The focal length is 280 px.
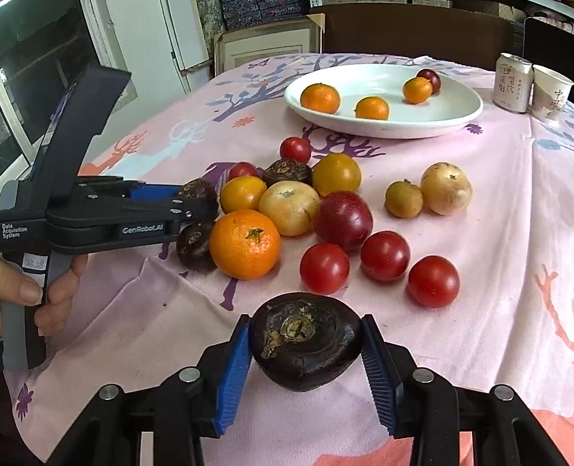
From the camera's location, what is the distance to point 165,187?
9.40 inches

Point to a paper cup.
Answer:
(552, 92)

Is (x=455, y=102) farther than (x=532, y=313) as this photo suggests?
Yes

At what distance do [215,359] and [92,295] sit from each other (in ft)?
0.633

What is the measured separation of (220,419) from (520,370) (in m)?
0.151

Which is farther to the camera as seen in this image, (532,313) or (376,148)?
(376,148)

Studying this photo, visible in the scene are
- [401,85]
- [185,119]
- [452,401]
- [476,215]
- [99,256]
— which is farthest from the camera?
[185,119]

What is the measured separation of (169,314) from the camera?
0.582ft

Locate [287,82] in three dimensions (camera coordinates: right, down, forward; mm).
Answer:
(-3, -281, 474)

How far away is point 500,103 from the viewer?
1.028 ft

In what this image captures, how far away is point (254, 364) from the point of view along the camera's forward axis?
14.1 centimetres

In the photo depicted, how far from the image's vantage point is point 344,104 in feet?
1.140

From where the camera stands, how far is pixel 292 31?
3.520 ft

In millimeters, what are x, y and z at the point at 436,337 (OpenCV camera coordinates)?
(80, 56, 130)

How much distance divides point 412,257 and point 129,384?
8.00 inches

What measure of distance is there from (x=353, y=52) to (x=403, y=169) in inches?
43.87

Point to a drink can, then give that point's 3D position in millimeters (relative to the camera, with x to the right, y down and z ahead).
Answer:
(511, 84), at (325, -232, 275)

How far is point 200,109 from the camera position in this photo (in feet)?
1.495

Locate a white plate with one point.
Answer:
(444, 115)

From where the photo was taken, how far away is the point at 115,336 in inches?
6.74
